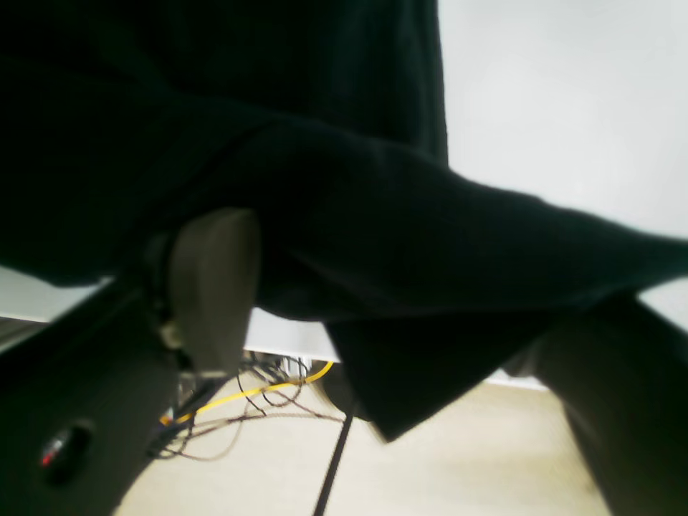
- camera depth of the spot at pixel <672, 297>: 14.6 cm
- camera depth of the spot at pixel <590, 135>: 14.0 cm
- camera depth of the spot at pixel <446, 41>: 14.2 cm
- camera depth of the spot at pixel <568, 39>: 13.4 cm
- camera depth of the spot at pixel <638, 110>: 13.5 cm
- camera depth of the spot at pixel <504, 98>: 14.5 cm
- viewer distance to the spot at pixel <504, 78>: 14.3 cm
